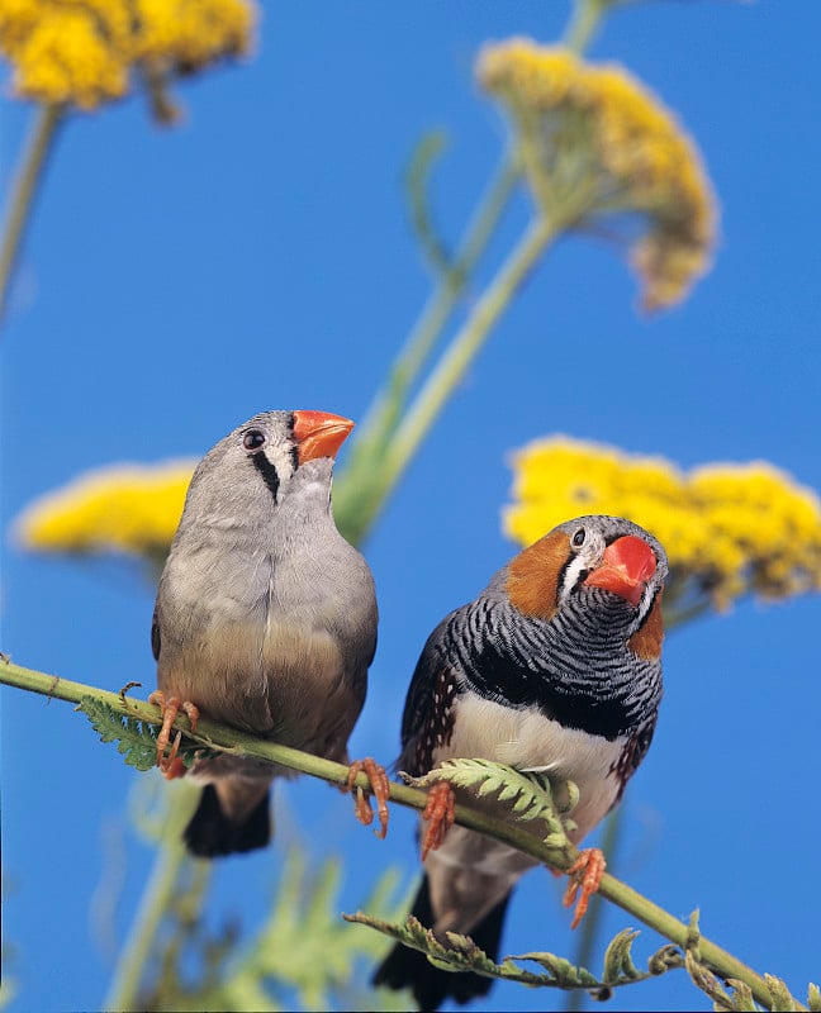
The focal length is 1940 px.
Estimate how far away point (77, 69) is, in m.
0.567
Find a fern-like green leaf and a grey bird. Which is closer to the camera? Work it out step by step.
Fern-like green leaf: at (509, 968), depth ≈ 34.1 cm
Grey bird: at (264, 619), depth ≈ 39.4 cm
Comparison: 34.1 < 39.4
Closer to the camera: fern-like green leaf
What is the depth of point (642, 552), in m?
0.369
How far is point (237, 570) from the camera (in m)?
0.394
